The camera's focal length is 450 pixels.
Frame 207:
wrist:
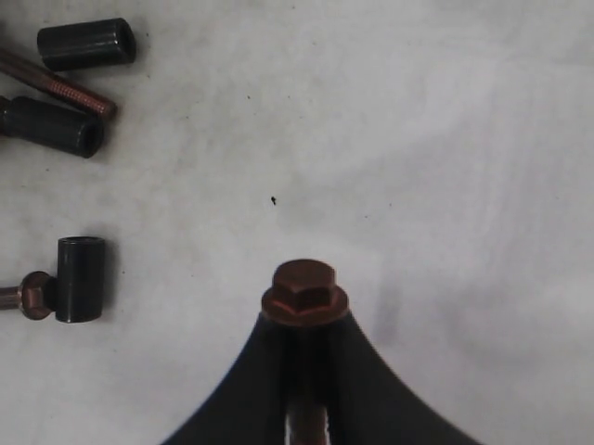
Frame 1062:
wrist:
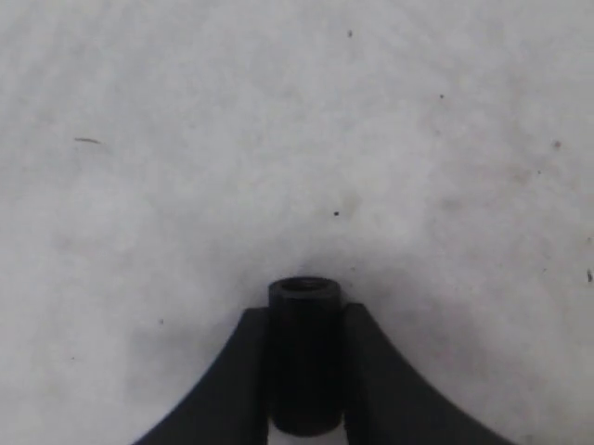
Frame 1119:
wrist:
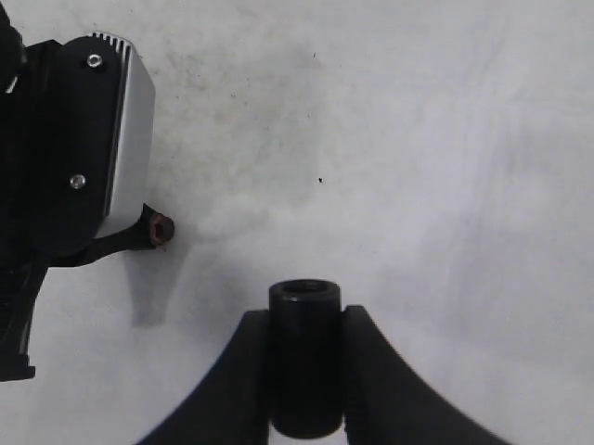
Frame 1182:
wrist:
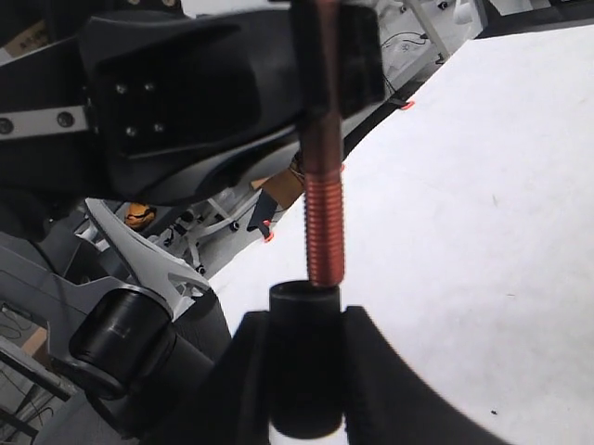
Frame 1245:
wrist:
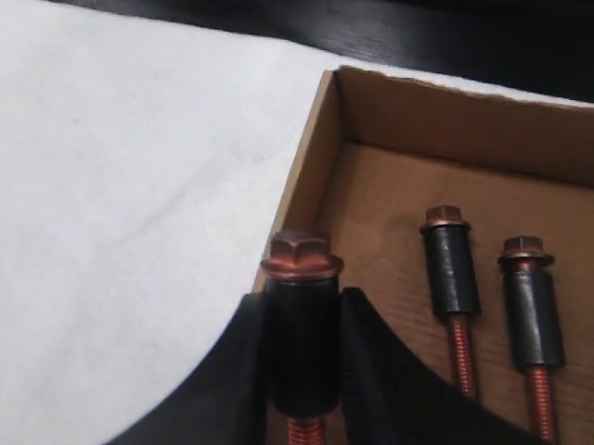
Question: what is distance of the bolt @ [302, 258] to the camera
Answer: Approx. 11.0 cm.

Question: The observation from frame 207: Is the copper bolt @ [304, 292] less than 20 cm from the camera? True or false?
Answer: True.

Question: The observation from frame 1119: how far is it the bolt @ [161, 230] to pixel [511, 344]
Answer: Approx. 21.0 cm.

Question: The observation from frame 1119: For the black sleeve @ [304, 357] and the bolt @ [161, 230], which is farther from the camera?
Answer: The bolt.

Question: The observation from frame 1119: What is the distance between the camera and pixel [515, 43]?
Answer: Approx. 28.8 cm.

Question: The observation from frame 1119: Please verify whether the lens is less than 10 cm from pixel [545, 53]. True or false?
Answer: False.

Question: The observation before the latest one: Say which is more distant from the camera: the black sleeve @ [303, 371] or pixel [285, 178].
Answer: Pixel [285, 178].

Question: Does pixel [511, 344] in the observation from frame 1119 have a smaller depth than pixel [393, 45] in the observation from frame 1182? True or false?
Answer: True.

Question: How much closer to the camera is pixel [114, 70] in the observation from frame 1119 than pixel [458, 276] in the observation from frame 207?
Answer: 3.5 cm.

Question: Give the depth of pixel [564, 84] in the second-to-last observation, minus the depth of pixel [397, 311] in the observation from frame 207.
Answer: 29.3 cm.

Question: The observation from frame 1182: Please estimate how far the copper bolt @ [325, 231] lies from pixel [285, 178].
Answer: Approx. 207.6 cm.

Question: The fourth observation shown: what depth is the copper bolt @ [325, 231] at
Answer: Approx. 10.8 cm.

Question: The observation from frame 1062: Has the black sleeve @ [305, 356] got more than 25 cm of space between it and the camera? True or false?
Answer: False.

